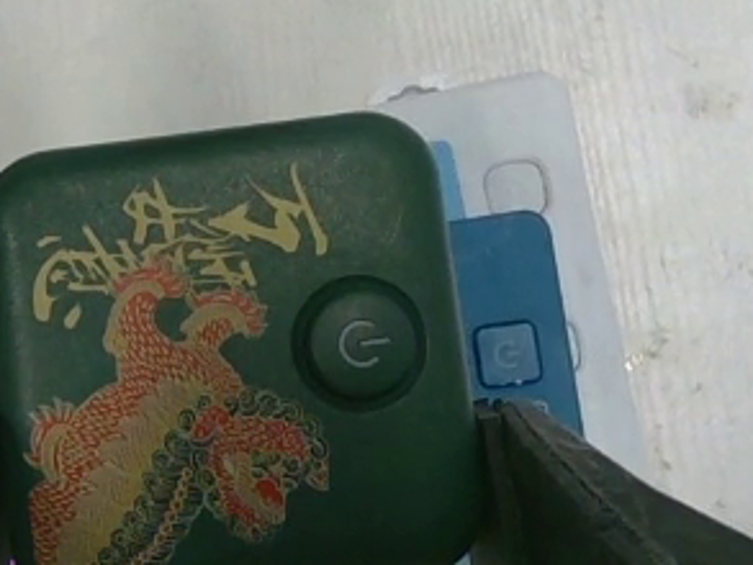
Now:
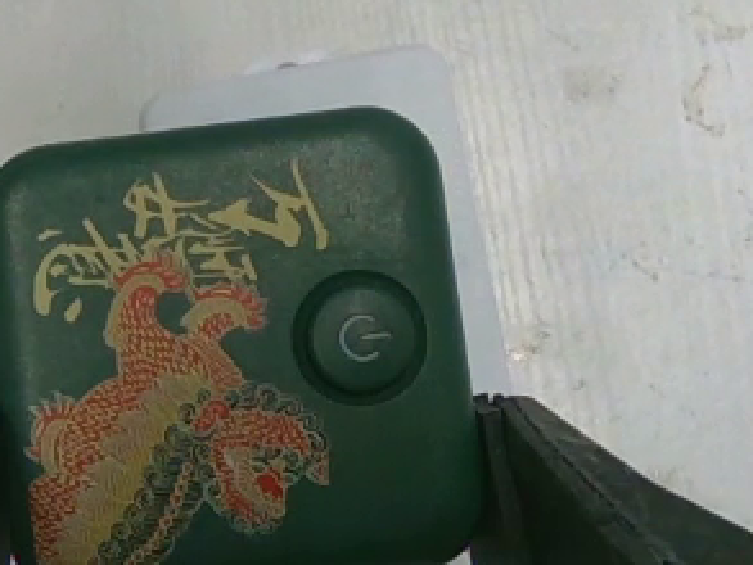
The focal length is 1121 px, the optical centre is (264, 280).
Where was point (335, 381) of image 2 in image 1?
moved
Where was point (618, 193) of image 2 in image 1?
[735, 206]
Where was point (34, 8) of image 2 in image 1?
[177, 33]
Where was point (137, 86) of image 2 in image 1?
[275, 105]
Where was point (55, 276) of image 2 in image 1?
moved
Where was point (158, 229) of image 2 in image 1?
moved
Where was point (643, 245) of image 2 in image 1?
out of view
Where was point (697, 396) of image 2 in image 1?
out of view
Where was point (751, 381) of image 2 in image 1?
out of view
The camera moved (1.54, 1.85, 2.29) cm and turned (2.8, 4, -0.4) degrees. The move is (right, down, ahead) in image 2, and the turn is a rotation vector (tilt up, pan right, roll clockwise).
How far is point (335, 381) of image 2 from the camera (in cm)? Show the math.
Same point in image 1: it moved, so can't triangulate
Estimated depth: about 12.9 cm
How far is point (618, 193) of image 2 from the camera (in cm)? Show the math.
Same point in image 1: (735, 206)
Lens distortion: small
With the camera's turn undone = (735, 206) rotated by (-2.8, -4, 0.4) degrees = (645, 265)
Parallax in y = 265 - 193 = 72 px
Pixels from centre = 265 - 280 = -15 px
Depth = (focal length * move down - pixels from centre * move ahead) / parallax = (1121 * 1.85 - (-15) * 2.29) / 72 = (2073.85 - (-34.35)) / 72 = 2108.2 / 72 = 29.3 cm
